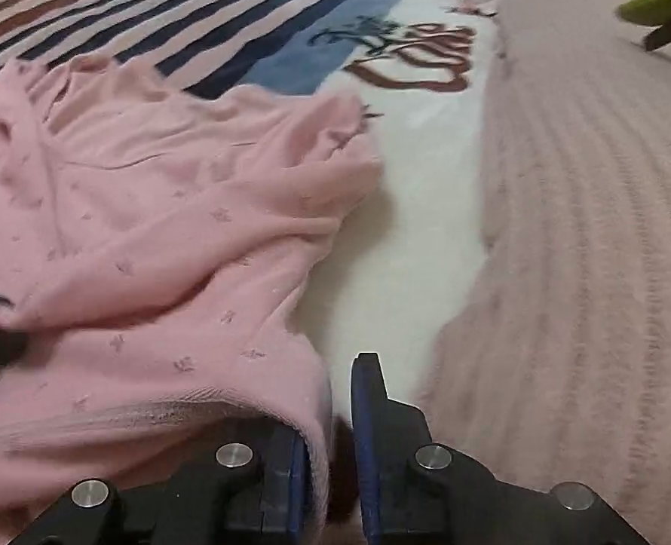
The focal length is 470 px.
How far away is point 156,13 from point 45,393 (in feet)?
1.717

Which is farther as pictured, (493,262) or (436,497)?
(493,262)

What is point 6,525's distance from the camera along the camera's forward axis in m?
0.099

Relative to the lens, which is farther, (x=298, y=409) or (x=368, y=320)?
(x=368, y=320)

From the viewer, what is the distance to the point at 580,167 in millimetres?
163

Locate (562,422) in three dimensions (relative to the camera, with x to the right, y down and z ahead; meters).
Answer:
(0.056, 0.037, 0.100)

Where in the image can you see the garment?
(125, 221)

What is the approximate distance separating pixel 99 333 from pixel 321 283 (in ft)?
0.301

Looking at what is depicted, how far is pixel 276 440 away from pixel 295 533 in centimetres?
2.4

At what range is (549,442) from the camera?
0.098 meters

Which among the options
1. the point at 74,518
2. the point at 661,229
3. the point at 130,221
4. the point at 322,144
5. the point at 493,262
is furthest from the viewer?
the point at 322,144

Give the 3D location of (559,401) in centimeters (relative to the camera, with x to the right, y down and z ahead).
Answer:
(5.6, 3.3, 10.4)

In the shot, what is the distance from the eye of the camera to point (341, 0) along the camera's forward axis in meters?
0.547

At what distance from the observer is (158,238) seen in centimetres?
16.2

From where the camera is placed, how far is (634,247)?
0.388 ft

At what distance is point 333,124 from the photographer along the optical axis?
0.801 feet

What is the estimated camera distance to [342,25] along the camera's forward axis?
1.510ft

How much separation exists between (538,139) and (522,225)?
0.064m
